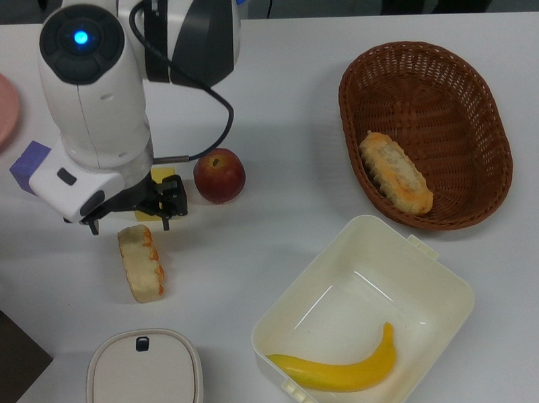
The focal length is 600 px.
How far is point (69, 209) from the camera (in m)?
0.59
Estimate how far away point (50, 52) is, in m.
0.48
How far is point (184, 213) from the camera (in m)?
0.76
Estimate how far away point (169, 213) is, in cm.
75.7
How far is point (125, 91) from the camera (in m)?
0.51
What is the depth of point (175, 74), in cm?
57.9
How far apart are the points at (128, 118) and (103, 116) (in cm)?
2.7
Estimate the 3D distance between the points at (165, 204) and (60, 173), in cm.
18.4
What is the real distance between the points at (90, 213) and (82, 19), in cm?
29.3
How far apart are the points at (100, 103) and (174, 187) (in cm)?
22.0
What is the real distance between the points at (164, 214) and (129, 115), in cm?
23.6
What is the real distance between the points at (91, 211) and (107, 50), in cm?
28.7
